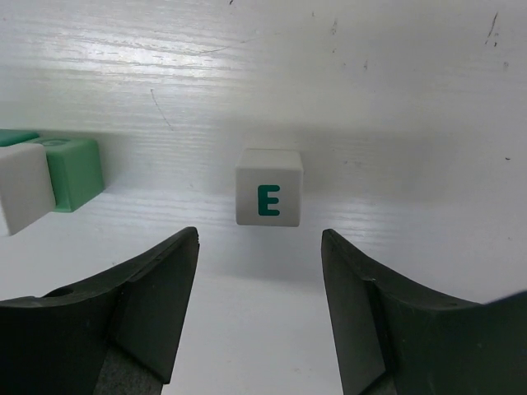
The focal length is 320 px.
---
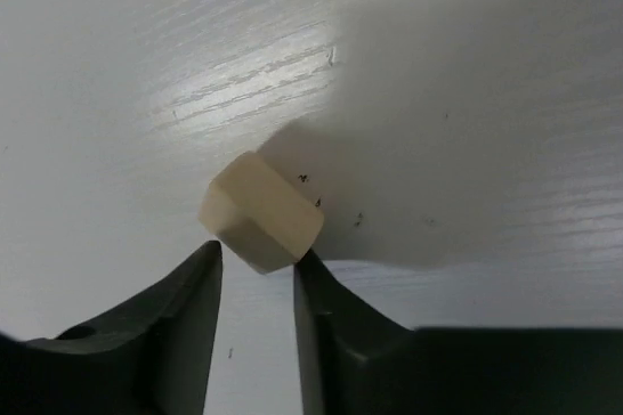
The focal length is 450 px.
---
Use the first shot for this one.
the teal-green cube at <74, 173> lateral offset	Left: 8.7 cm
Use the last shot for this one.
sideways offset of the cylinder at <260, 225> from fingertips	Right: 0.2 cm
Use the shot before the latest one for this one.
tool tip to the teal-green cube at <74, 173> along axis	2.3 cm
